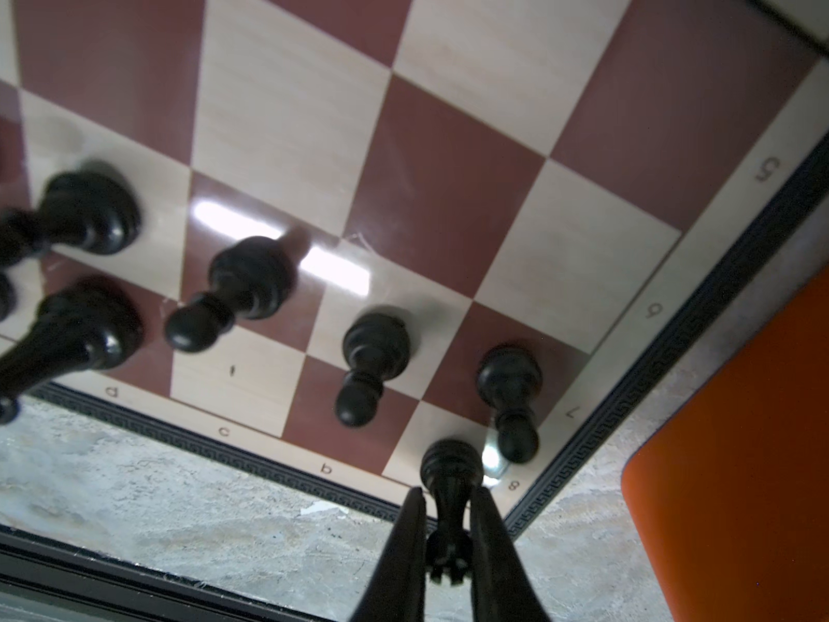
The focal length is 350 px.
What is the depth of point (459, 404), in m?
0.09
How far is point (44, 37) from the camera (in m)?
0.06
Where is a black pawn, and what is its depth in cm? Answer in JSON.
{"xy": [253, 275], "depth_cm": 7.1}
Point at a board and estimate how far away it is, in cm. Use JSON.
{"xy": [519, 165], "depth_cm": 6.6}
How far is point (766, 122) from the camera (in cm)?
6.1
